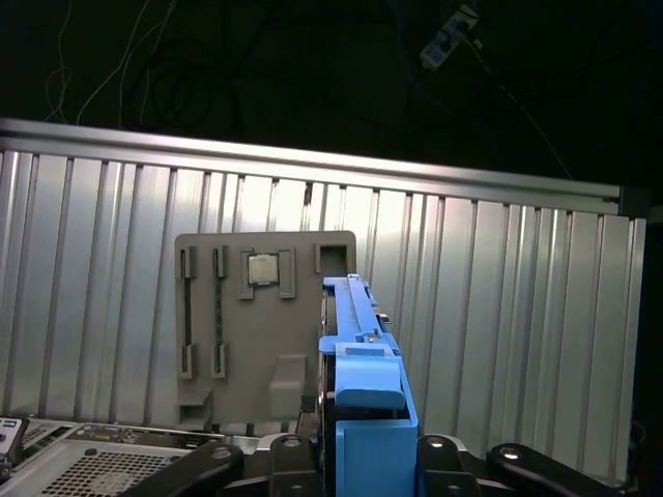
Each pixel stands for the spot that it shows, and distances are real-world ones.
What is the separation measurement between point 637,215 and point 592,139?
1074 mm

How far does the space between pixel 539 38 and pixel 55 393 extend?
162.7 cm

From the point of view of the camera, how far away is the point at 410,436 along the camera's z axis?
0.10 metres

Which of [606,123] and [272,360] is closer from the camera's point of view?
[272,360]

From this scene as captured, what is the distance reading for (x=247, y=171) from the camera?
0.48m

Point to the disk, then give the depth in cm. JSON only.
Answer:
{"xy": [365, 353], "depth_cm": 11.3}

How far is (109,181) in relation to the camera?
18.65 inches

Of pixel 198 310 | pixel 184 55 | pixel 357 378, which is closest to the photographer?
pixel 357 378

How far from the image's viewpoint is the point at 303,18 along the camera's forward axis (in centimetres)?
133.8

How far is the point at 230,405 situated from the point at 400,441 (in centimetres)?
40.4

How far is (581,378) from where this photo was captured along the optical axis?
49.4 centimetres

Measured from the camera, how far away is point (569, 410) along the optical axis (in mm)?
492

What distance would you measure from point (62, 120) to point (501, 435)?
147.9 centimetres

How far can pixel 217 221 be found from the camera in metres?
0.48

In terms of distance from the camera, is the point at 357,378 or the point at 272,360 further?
the point at 272,360

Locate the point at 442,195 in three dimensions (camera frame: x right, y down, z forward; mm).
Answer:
(134, -71, 491)

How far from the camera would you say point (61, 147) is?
0.47 m

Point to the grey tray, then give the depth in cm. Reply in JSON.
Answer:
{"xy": [233, 347], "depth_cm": 46.6}

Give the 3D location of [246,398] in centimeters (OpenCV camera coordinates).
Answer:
(-9.8, 16.4, 46.6)
